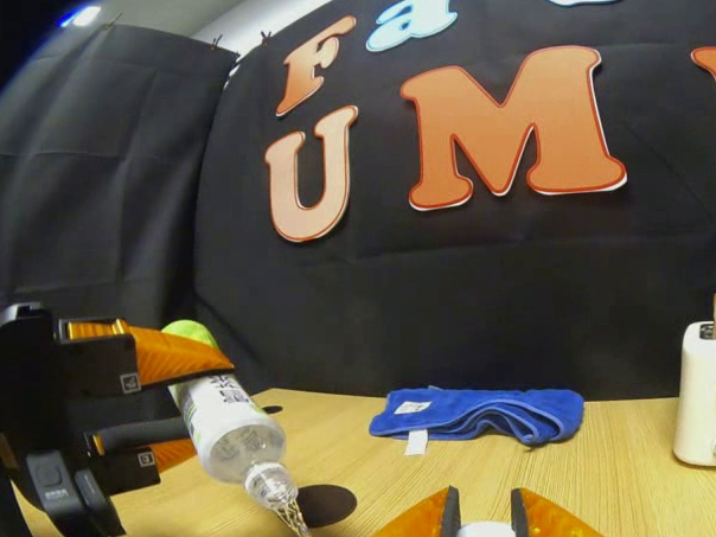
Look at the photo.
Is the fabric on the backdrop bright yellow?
No, the backdrop fabric is black.
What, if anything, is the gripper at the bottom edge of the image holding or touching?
The gripper at the bottom edge appears to have a white object, only partly visible, between its orange fingers.
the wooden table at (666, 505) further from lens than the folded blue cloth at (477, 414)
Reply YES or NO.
NO
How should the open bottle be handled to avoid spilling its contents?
Keep it upright and grip gently.
